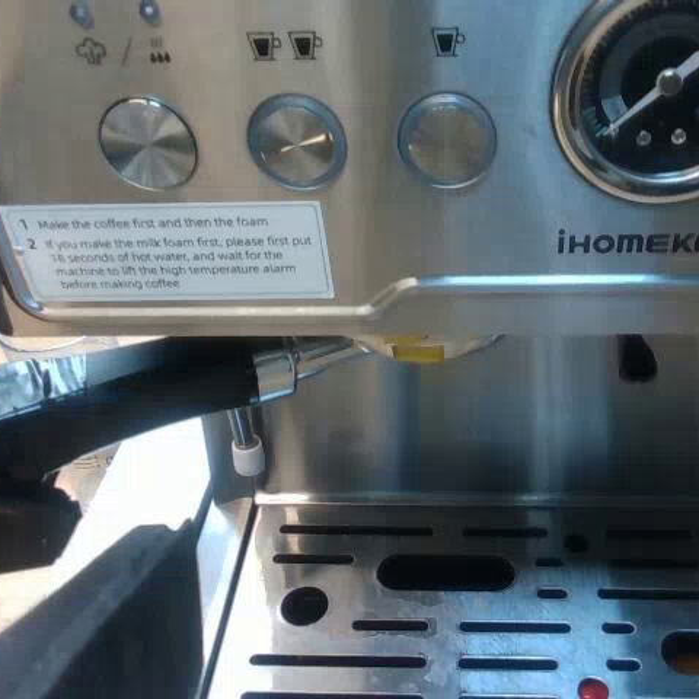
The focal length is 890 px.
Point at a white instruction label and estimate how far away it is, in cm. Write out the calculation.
Location: (174, 252)
Edge pixels: (15, 253), (327, 250)
Span in the image = sqrt((327 - 15)^2 + (253 - 250)^2) = 312 px
Actual span: about 7.0 cm
Distance from the camera = focal length * actual span / span in the image = 890 * 7.0 / 312 = 20.0 cm
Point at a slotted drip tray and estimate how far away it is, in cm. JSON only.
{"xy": [437, 527], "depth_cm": 38.6}
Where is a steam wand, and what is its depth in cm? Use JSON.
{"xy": [246, 437], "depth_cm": 37.6}
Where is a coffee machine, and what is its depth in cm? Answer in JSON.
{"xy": [437, 300], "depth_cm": 20.4}
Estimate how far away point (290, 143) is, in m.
0.182
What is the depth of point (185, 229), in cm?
19.5
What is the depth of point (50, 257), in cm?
20.1
